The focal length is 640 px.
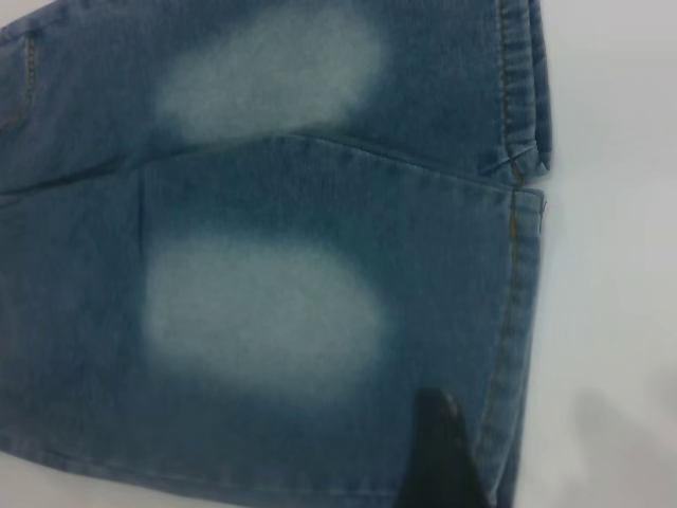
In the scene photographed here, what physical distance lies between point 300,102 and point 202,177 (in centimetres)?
8.3

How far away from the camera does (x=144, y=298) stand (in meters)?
0.438

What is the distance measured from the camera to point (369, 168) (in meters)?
0.395

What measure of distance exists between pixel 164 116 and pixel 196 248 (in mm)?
114

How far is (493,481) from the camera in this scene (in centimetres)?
34.2

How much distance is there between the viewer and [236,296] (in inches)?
16.23

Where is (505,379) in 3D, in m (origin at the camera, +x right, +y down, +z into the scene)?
(0.094, 0.065, 0.353)

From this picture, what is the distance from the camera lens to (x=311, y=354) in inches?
15.31

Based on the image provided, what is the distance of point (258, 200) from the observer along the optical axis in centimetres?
41.5

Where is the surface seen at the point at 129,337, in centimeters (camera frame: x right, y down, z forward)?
(-13.7, 5.2, 43.5)

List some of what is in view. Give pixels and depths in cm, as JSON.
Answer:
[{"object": "stitched leg hem", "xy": [517, 318], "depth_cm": 35.8}, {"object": "pants", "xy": [263, 306], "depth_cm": 40.4}]

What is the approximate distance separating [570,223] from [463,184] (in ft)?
0.206

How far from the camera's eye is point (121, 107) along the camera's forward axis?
492 mm

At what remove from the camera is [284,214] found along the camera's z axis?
0.407 meters

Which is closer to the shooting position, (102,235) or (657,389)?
(657,389)

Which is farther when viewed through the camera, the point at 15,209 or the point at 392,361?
the point at 15,209

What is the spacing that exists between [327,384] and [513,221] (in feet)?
0.471
